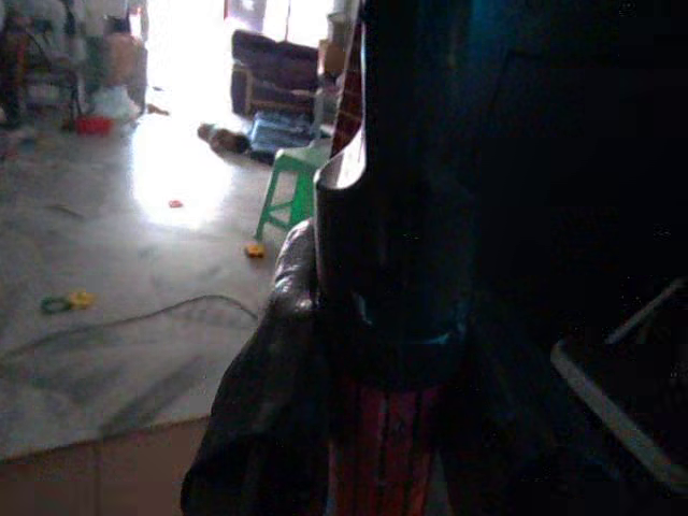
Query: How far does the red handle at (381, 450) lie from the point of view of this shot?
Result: 0.074 m
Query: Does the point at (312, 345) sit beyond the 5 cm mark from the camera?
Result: Yes
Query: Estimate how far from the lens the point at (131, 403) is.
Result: 1.077 m
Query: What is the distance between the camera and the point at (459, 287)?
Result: 0.060 m
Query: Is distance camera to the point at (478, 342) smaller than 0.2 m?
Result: Yes
